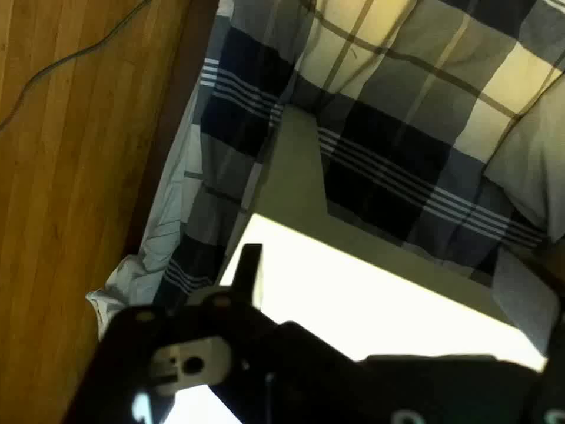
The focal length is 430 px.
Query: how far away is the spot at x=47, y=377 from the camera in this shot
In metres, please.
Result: 1.572 m
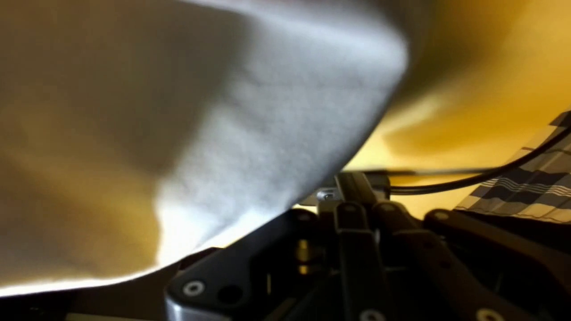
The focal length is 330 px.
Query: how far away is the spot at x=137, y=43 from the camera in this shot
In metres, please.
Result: 0.067 m
